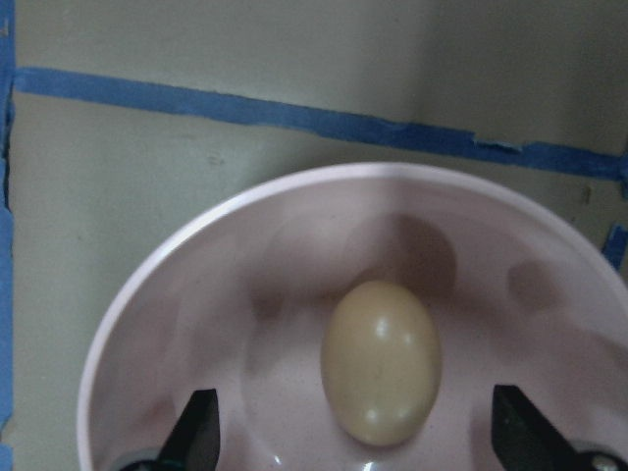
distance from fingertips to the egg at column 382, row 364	24 mm
